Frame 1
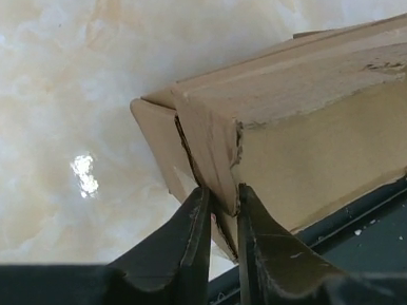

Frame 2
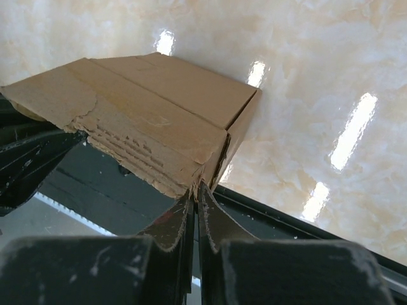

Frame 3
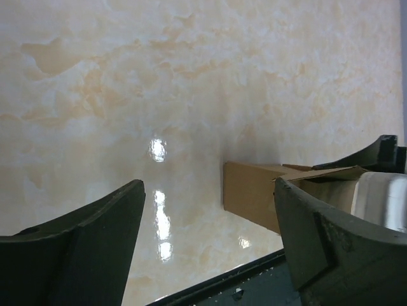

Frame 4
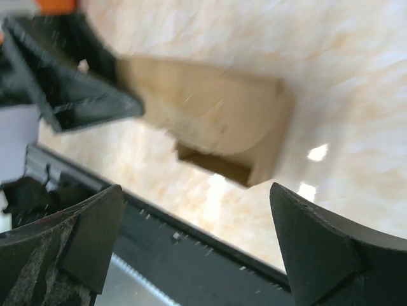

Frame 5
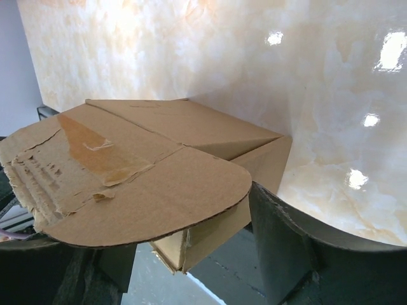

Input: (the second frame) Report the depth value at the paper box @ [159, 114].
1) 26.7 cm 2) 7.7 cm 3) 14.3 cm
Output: 3)
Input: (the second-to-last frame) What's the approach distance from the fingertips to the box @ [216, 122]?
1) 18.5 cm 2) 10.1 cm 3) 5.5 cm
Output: 3)
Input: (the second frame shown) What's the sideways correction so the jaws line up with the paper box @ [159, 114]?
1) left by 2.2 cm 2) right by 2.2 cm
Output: 1)
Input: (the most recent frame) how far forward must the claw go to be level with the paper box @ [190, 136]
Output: 1.0 cm
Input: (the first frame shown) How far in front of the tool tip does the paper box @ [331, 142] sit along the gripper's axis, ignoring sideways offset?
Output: 2.3 cm
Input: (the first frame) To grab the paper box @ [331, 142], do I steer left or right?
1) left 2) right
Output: 2)
